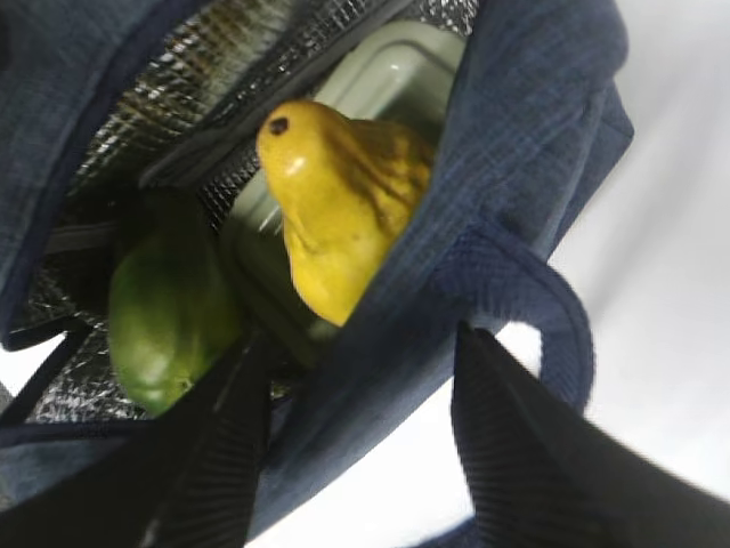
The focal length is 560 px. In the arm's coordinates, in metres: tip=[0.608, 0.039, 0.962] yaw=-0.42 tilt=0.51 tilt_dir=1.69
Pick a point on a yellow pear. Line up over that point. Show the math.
Yellow pear: at (348, 179)
Going straight down, the gripper lands at: (364, 368)
Error right in the image ≈ -0.009 m
Error up in the image ≈ 0.045 m
Image right, in the arm's axes = (cos(yaw), sin(yaw)) = (cos(-0.42), sin(-0.42)) = (0.913, -0.408)
Image up, in the arm's axes = (-sin(yaw), cos(yaw)) = (0.408, 0.913)
Move = error right × image right + error up × image up = -0.009 × (0.913, -0.408) + 0.045 × (0.408, 0.913) = (0.010, 0.045) m
New position = tip + move = (0.608, 0.039) + (0.010, 0.045) = (0.618, 0.084) m
Distance to move = √(0.010² + 0.045²) = 0.046 m
Lined up already (within 0.02 m)? 0.046 ≥ 0.02, so no
